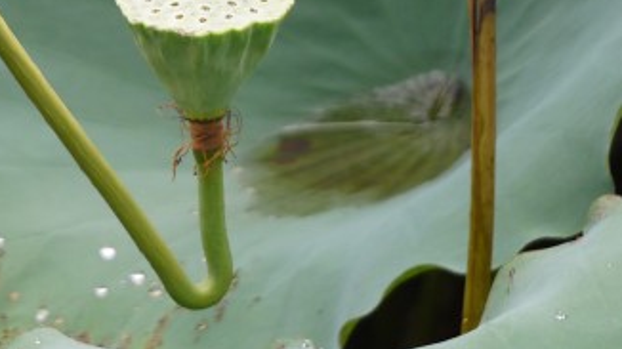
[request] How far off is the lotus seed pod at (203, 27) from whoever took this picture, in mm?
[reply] About 1349 millimeters
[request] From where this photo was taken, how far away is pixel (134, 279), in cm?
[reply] About 163.3 centimeters
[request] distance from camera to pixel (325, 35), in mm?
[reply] About 1792 millimeters
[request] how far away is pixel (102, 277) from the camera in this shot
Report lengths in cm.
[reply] About 163.9 centimeters
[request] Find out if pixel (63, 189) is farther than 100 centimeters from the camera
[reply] Yes
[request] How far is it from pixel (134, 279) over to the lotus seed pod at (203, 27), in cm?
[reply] About 31.9 centimeters
